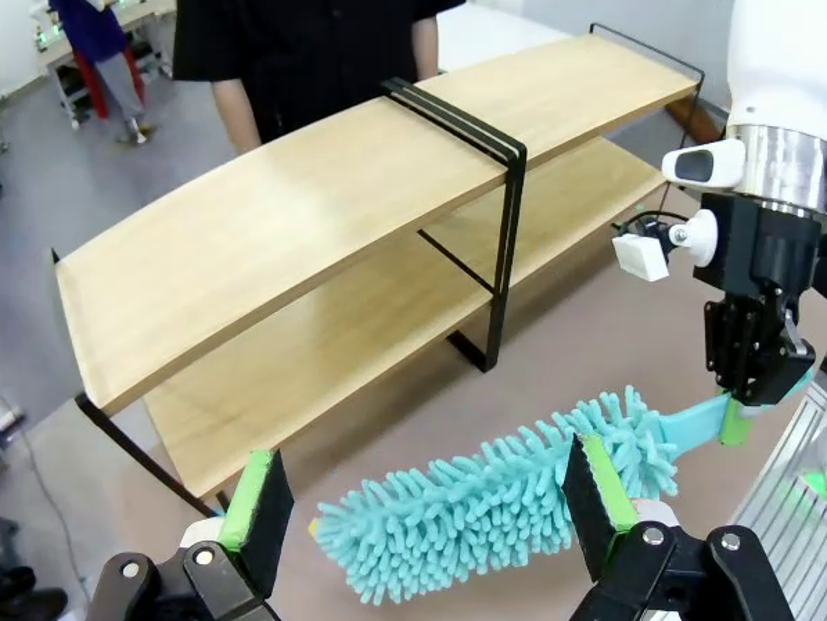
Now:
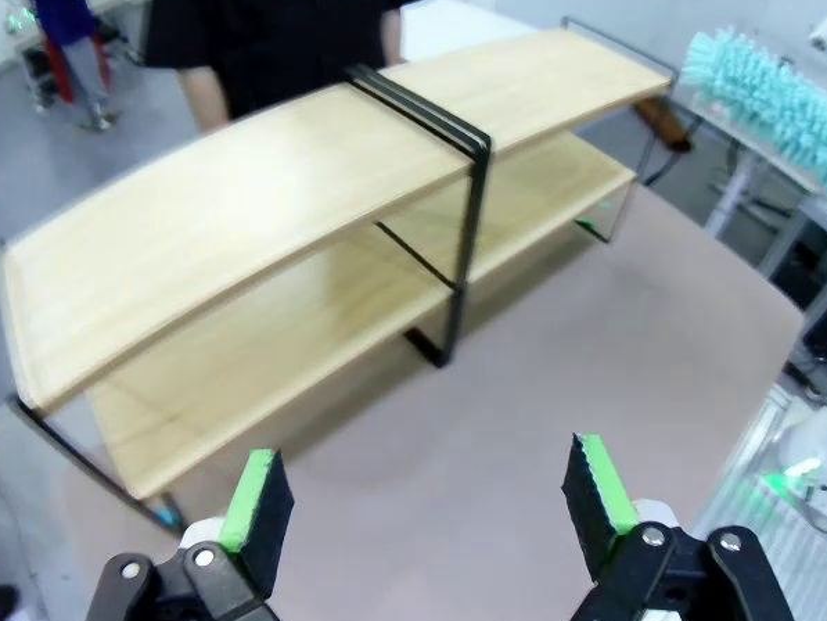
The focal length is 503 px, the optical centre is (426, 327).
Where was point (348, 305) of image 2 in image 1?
[392, 311]
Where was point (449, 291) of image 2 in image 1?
[490, 296]
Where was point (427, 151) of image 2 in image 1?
[463, 161]
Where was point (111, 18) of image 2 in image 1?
[142, 34]
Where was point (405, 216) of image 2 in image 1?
[445, 224]
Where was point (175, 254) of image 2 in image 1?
[226, 264]
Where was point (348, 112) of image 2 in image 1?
[385, 126]
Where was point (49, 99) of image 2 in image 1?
[84, 114]
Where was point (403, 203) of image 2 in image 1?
[441, 212]
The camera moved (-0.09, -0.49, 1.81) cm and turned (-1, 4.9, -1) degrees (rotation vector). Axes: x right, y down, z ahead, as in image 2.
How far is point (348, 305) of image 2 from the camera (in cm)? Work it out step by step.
Match in image 1: (392, 311)
Lens distortion: small
Without the rotation = (392, 311) rotated by (1, -4.9, 1) degrees = (349, 301)
Shift in y = 301 - 305 = -4 px, too small to triangulate
Depth by eye: about 54.5 cm
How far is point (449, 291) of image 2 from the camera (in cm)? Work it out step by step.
Match in image 1: (490, 296)
Lens distortion: small
Without the rotation = (490, 296) rotated by (1, -4.9, 1) degrees = (447, 288)
Shift in y = 288 - 291 = -3 px, too small to triangulate
Depth by eye: about 56.7 cm
